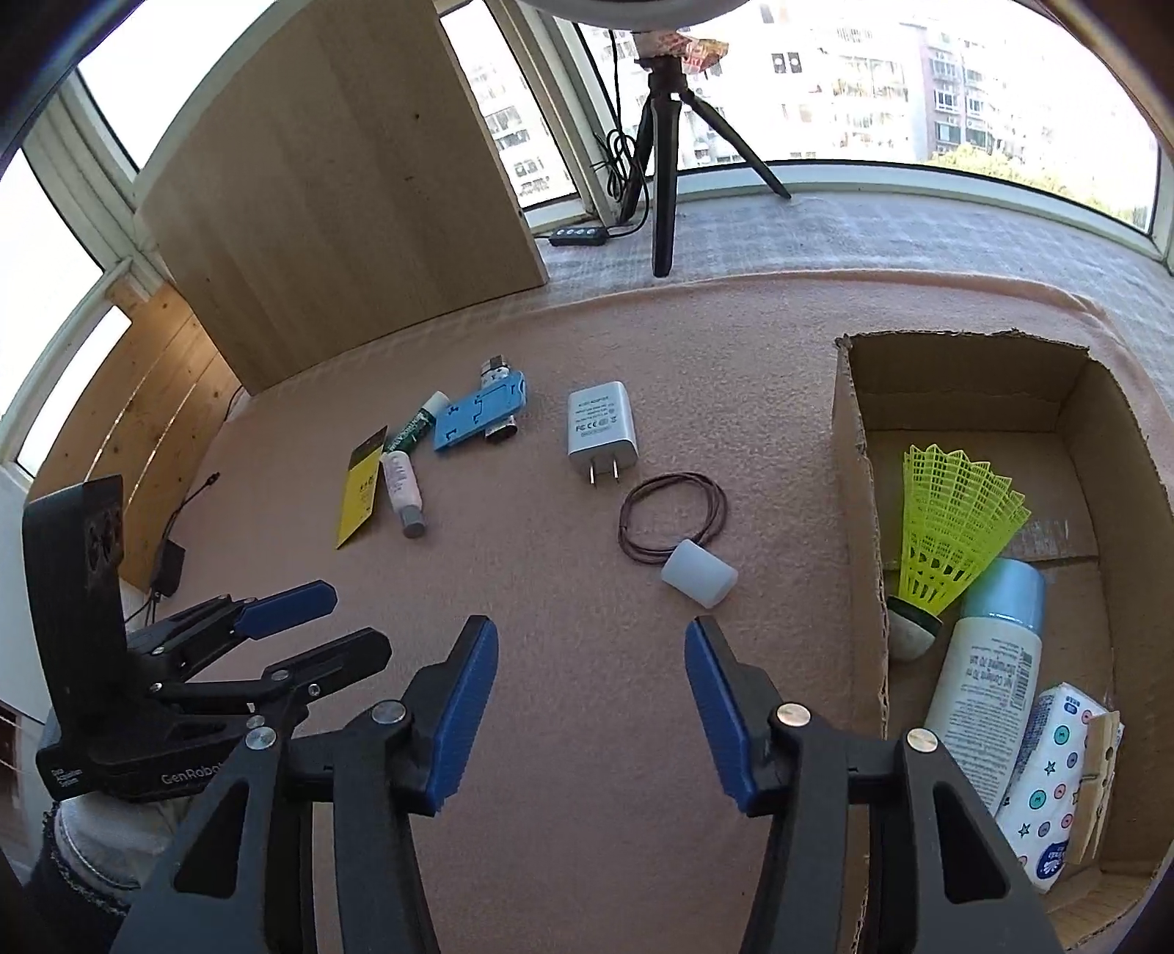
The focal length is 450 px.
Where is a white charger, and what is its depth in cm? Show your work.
Location: (600, 431)
Edge pixels: (566, 441), (634, 427)
Size in the image = sqrt((634 - 566)^2 + (441 - 427)^2) = 69 px
Real size: about 3.7 cm
Distance = focal length * real size / size in the image = 450 * 3.7 / 69 = 24.1 cm
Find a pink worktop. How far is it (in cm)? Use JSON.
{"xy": [588, 734], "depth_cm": 18.6}
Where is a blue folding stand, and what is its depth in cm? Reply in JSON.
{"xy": [481, 413], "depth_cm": 29.6}
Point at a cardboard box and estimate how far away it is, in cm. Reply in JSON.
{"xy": [859, 470], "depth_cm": 14.3}
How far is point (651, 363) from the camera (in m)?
0.285
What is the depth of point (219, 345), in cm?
49.9
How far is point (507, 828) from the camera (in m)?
0.172
